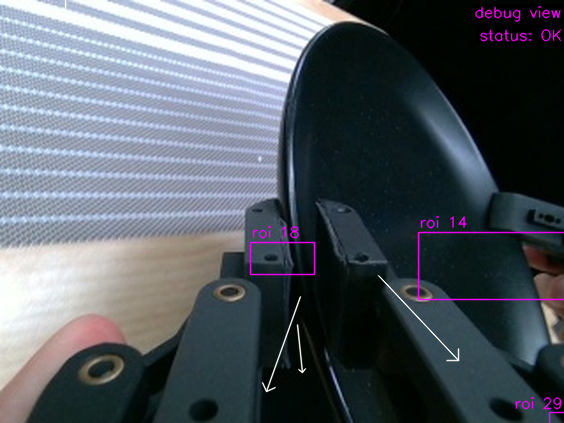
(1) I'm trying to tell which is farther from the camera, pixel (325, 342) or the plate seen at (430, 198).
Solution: the plate seen at (430, 198)
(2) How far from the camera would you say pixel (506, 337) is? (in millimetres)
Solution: 199 millimetres
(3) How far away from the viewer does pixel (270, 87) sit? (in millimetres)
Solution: 349 millimetres
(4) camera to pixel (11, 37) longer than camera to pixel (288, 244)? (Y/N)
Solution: Y
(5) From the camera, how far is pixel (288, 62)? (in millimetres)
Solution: 392 millimetres
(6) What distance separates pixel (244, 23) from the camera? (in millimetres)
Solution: 374 millimetres
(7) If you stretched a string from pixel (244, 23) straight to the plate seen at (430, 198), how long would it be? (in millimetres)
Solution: 266 millimetres
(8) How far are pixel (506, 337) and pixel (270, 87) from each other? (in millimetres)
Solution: 264 millimetres
